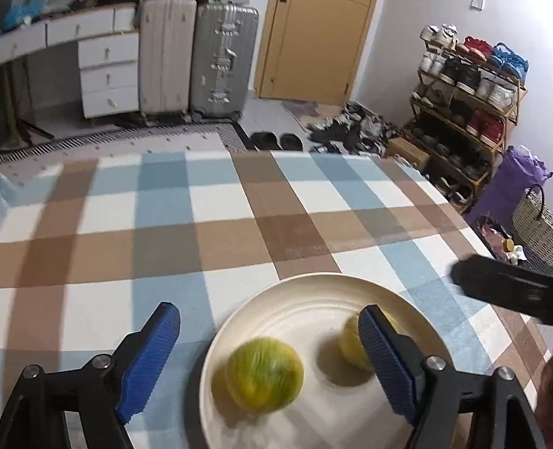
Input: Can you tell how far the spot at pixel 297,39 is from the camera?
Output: 182.0cm.
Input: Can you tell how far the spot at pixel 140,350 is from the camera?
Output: 7.9cm.
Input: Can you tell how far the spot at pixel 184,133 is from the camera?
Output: 138.7cm.
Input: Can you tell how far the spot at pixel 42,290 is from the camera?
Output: 16.7cm.
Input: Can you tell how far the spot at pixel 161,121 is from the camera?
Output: 143.1cm.
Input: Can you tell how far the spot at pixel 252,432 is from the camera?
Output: 13.2cm.
